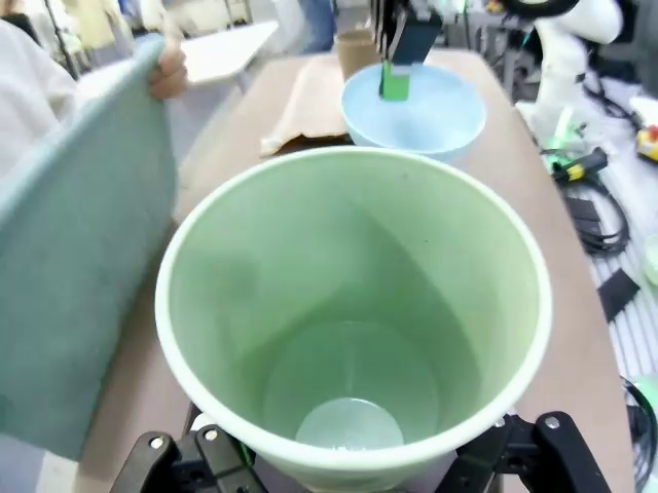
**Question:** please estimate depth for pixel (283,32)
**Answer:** Roughly 3.475m

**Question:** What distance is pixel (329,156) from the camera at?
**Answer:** Roughly 0.118m

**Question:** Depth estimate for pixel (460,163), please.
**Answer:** Roughly 0.551m

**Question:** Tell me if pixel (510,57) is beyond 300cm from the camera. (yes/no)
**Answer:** No

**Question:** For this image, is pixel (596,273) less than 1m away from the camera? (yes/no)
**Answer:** Yes

